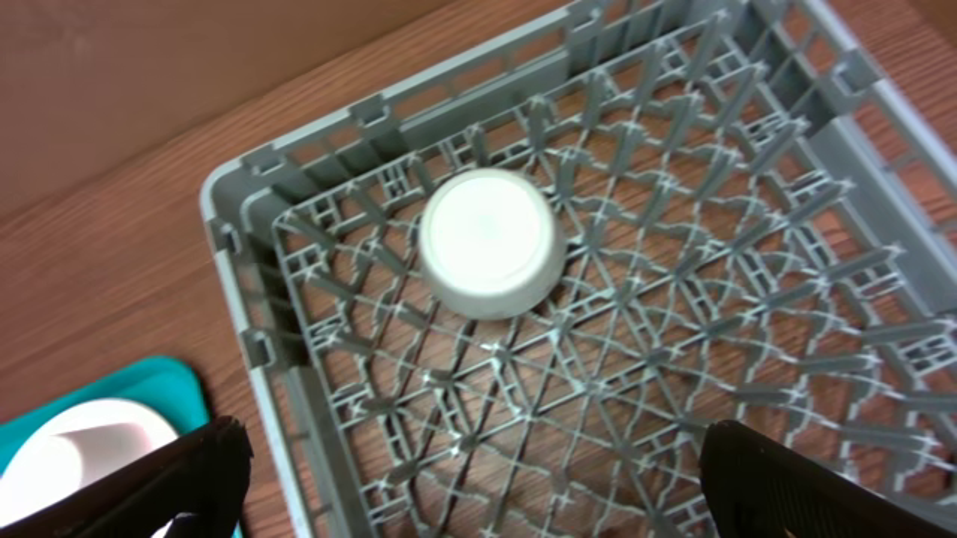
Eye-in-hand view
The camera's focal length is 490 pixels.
Operator: Would a ruler show the small white bowl at (489, 233) as wider than 4.9 cm? Answer yes or no.
Robot: Yes.
Operator: I want to know how far the small white bowl at (489, 233) is from the camera. Measure in cm. Leave out the unit.
Robot: 34.6
